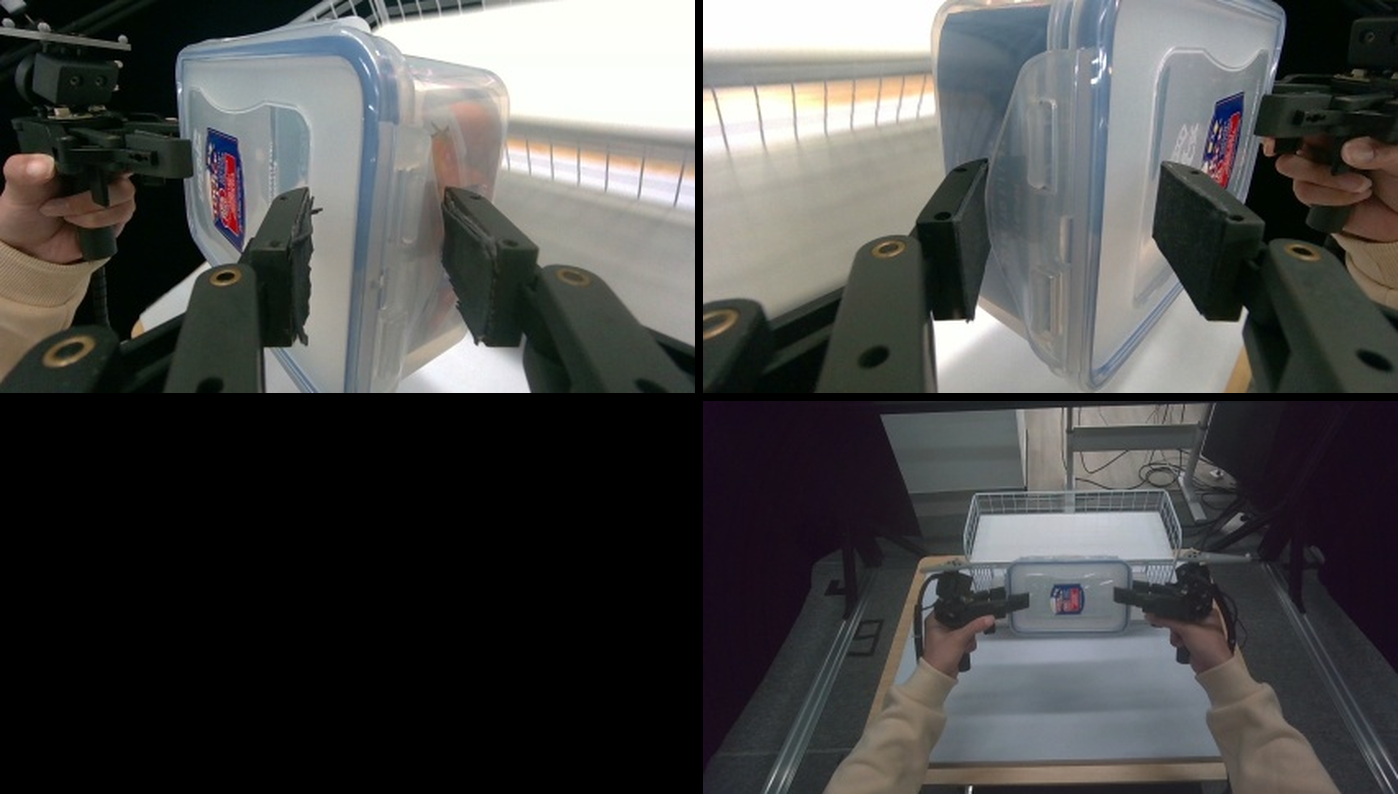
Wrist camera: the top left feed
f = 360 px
Query: Depth to the spot at (158,145), please. Measure in meters. Number only.
Result: 0.235
Query: Looking at this photo, is the container at (281,164) or the spot at (33,151) farther from where the picture was taken?
Result: spot at (33,151)
Query: Could you estimate how far the spot at (187,119) is from the camera (meters)? Number only.
Result: 0.242
Query: depth check: the spot at (486,234) beyond the spot at (75,119)?
Result: no
Query: Where along the depth axis is the spot at (369,48), counting from the camera (meters)? Number only.
Result: 0.083
Query: How far does the camera sit from the spot at (474,210) (meters)? Number only.
Result: 0.086
Query: Please compute the straight-line distance between the spot at (369,48) and the container at (281,164). Measure in meters. Number only.
Result: 0.072
